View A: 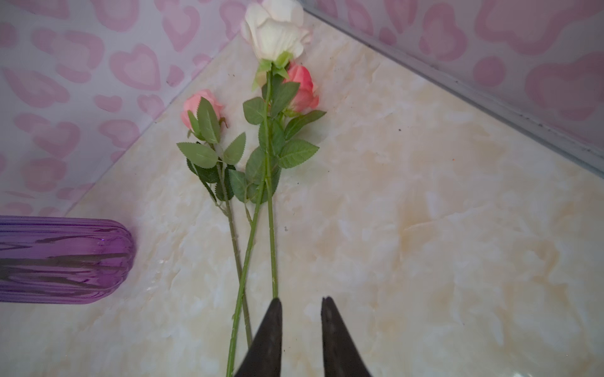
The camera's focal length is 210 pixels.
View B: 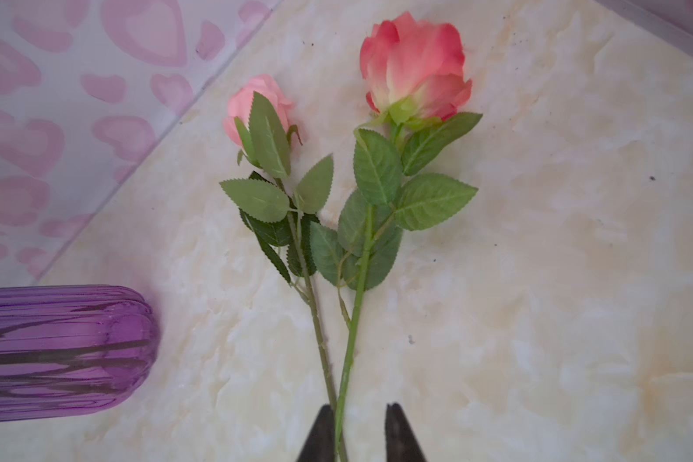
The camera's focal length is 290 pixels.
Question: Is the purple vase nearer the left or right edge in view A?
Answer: left

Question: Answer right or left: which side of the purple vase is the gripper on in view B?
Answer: right

